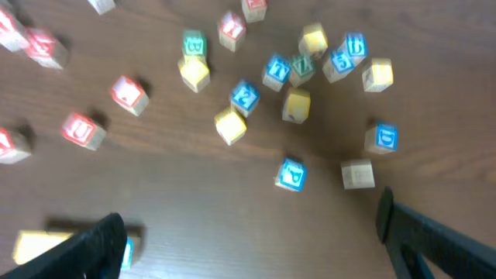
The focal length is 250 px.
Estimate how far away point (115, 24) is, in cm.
38.5
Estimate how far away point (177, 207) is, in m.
0.33
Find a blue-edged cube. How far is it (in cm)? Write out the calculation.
Position in the image: (290, 179)
Edges: (287, 189), (296, 161)
Span in the image = √((296 - 287)² + (189 - 161)²) = 29 px
Real span ≈ 3.9 cm
Distance = focal length × real span / span in the image = 250 × 3.9 / 29 = 33.6 cm
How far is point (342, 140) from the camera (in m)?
0.38
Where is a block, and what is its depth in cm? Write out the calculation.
Position in the image: (83, 132)
Edges: (77, 143), (90, 118)
Span in the image = √((90 - 77)² + (143 - 118)²) = 28 px
Real span ≈ 3.4 cm
Distance = focal length × real span / span in the image = 250 × 3.4 / 28 = 30.4 cm
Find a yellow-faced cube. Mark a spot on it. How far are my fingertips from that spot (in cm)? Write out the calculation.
Where the fingertips would meet: at (245, 230), depth ≈ 9.5 cm
Yellow-faced cube: at (229, 122), depth ≈ 33.6 cm
Forward = object depth - fingertip depth = 33.6 - 9.5 = 24.1 cm
Right of the fingertips ≈ -2.1 cm
Down from the fingertips ≈ -5.6 cm
Distance = √(forward² + right² + down²) = √(24.1² + (-2.1)² + (-5.6)²) = 24.8 cm
